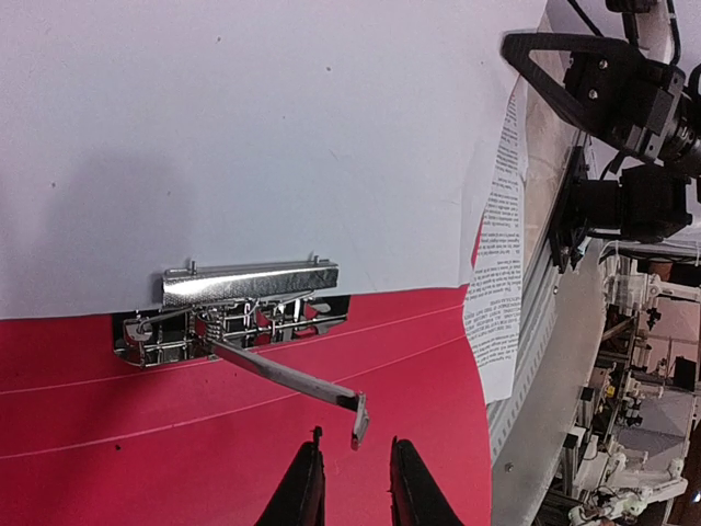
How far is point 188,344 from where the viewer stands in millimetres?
115

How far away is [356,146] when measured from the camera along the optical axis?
148mm

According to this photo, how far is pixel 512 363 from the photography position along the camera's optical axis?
0.981 feet

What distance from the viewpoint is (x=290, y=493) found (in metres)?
0.068

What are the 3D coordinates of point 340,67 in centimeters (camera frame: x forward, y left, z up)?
(13.4, 0.4, 7.5)

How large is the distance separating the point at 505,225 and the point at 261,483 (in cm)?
25.0

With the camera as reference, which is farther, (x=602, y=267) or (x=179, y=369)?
(x=602, y=267)

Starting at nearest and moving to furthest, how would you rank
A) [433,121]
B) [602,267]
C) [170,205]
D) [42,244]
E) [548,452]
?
[42,244]
[170,205]
[433,121]
[548,452]
[602,267]

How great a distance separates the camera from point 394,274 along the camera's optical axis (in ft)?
0.595

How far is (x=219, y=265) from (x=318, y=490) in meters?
0.073

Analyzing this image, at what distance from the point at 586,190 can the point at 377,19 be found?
1.249ft

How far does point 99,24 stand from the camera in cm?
7.9

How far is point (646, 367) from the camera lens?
2794 mm

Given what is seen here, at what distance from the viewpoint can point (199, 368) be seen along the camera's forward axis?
124mm

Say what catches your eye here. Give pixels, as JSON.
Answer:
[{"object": "clip lever", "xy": [290, 376]}]

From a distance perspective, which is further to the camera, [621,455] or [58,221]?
[621,455]

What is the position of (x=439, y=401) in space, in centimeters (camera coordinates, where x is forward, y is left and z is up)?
(22.3, -5.4, -8.4)

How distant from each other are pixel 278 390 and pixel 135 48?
0.432 ft
